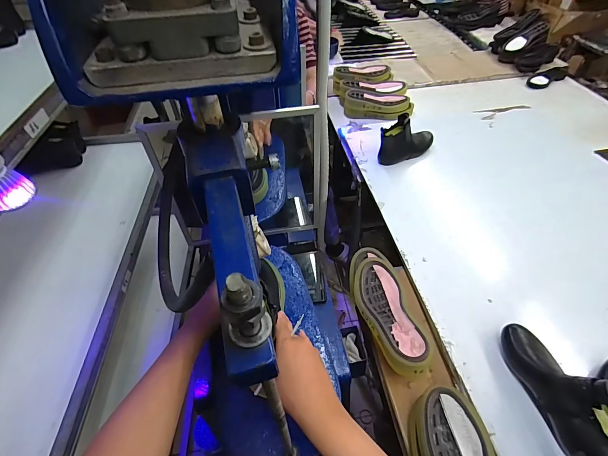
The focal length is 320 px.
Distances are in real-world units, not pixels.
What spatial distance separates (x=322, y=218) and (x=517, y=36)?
53.02 inches

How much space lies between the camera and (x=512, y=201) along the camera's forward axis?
1038 millimetres

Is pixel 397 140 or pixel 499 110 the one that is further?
pixel 499 110

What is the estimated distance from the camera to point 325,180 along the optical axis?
1079mm

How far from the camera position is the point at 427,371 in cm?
66.7

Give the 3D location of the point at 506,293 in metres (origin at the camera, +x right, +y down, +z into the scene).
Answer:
(0.466, 0.151, 0.743)

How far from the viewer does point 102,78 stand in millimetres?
206

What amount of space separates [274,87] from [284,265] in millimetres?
378

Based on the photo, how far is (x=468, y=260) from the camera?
2.628 ft

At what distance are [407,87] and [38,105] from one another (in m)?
1.320

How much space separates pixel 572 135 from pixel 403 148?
63.3 centimetres

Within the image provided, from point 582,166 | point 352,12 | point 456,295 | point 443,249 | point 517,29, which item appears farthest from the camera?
point 352,12

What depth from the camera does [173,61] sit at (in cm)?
20.7

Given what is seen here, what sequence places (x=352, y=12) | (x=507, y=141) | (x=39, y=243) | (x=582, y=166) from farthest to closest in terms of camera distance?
1. (x=352, y=12)
2. (x=507, y=141)
3. (x=582, y=166)
4. (x=39, y=243)

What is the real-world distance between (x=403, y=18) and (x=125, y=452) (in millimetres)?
2579

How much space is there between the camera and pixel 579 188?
40.62 inches

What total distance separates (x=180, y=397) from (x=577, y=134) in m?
1.426

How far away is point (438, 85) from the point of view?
1.469 metres

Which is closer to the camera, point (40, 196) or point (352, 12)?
point (40, 196)

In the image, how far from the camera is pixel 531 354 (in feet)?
1.981

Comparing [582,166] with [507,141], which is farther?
[507,141]

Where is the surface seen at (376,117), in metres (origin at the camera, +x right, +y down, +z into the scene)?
(0.297, -0.457, 1.332)

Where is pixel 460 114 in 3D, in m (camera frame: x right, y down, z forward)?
(0.637, -0.462, 1.317)
